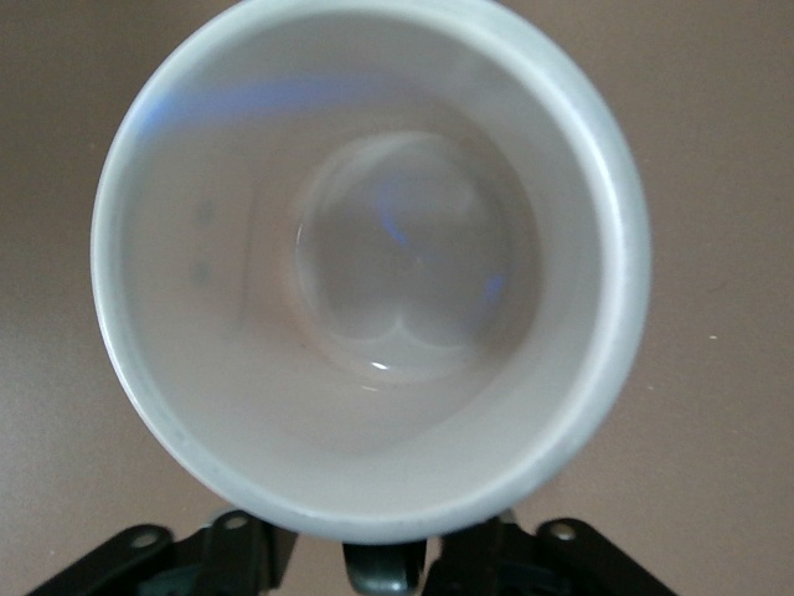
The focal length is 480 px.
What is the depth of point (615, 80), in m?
0.151
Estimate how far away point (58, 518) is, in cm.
18.9
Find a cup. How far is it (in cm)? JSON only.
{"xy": [370, 251], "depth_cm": 16.5}
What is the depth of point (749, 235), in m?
0.152
